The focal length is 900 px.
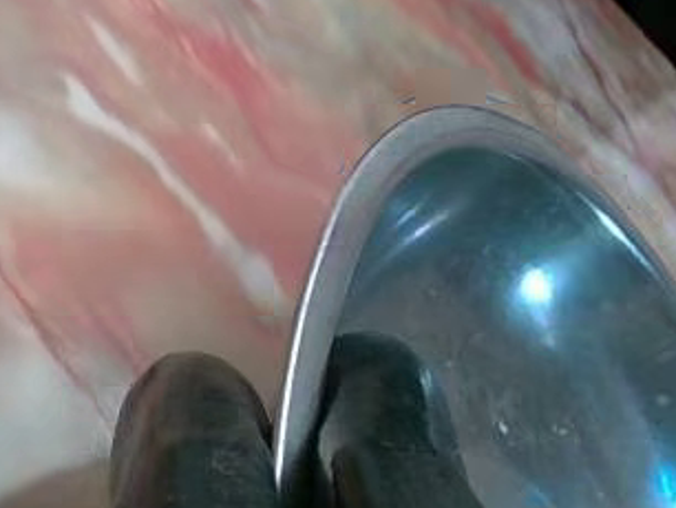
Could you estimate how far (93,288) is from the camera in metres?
0.18

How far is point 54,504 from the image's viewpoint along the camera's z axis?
0.461 ft

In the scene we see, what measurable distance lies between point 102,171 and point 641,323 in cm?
13.0

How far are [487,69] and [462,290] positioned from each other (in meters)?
0.29

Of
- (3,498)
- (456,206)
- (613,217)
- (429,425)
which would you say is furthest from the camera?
(613,217)

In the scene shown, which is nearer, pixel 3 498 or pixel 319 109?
pixel 3 498

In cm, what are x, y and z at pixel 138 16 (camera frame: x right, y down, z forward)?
(-5.6, -6.6, 25.4)

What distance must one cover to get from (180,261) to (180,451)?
13.3 cm

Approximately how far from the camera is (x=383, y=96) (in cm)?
34.4

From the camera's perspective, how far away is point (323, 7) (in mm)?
357

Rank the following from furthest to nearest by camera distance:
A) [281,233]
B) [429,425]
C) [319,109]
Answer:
[319,109] > [281,233] > [429,425]

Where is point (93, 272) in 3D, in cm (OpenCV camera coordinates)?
(-5.0, 0.4, 18.1)

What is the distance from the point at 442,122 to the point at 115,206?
84 mm

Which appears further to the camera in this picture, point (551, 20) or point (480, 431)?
point (551, 20)

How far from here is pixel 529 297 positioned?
204 mm

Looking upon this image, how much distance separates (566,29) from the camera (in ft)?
2.09

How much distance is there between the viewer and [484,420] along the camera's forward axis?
0.19 metres

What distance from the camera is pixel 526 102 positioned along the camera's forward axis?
47.1 centimetres

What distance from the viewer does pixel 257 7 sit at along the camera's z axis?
0.31m

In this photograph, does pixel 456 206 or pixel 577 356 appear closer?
pixel 456 206

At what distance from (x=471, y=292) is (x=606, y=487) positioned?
65 millimetres

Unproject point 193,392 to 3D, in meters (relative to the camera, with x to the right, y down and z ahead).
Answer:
(-0.014, 0.013, 0.085)

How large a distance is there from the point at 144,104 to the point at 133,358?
0.08m
